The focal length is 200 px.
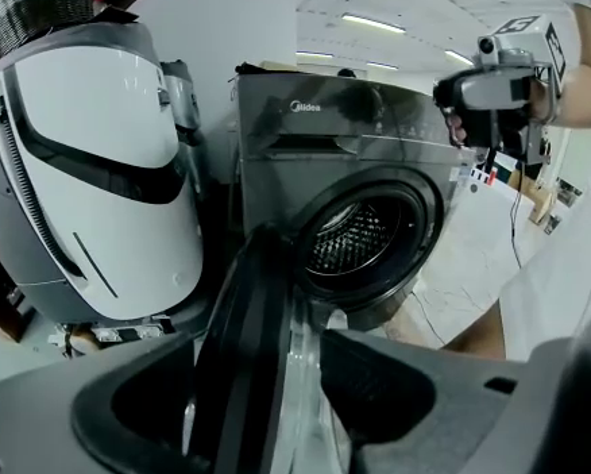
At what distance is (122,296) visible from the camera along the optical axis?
455mm

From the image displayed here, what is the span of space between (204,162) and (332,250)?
1.088m

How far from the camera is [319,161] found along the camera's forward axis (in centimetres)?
34.8

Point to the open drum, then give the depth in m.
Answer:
(360,230), 0.720 m

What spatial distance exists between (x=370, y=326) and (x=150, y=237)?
2.937 feet

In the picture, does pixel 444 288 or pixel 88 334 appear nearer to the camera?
pixel 88 334

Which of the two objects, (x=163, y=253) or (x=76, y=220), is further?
(x=163, y=253)

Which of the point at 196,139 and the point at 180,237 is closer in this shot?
the point at 180,237

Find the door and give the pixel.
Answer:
(242, 353)

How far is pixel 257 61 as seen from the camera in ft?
4.221

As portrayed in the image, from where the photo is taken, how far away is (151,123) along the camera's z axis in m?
0.397

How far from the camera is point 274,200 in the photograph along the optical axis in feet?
1.242

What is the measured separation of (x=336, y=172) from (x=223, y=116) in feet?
4.808

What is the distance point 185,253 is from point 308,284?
39.4 centimetres

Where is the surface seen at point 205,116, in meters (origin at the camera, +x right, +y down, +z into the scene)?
(-0.669, -0.948, 1.343)

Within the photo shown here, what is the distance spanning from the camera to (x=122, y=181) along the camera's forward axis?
351 millimetres

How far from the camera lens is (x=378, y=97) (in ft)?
0.998

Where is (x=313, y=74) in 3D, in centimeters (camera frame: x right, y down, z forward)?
(3.6, -24.6, 26.5)

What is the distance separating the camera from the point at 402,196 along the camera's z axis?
0.446 metres
